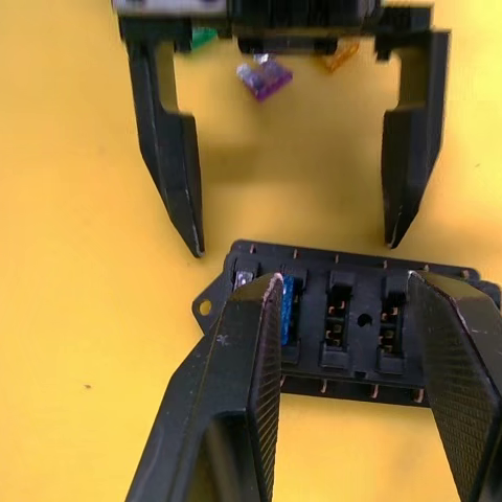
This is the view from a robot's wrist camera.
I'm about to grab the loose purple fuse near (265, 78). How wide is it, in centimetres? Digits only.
1.8

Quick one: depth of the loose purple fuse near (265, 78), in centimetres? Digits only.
17.3

